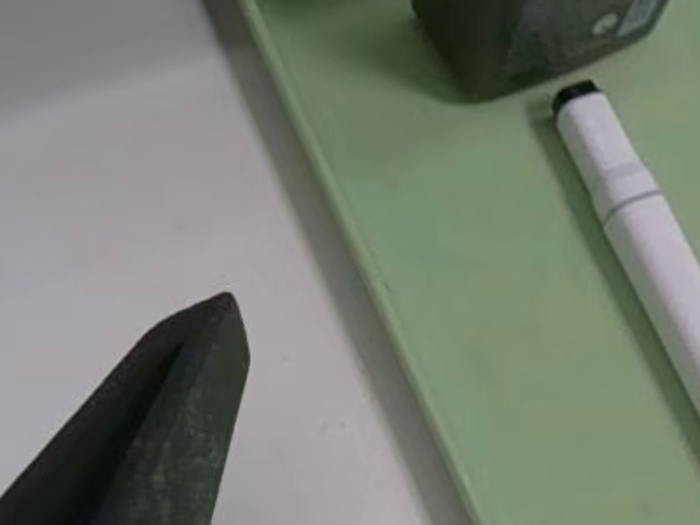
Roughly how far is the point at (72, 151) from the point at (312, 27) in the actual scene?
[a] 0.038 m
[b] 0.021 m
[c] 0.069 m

c

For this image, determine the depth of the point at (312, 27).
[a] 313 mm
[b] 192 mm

a

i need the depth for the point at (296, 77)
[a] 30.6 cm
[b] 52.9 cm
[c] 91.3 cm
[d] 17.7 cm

a

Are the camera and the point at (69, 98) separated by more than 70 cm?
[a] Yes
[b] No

b

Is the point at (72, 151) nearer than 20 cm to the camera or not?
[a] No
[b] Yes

a

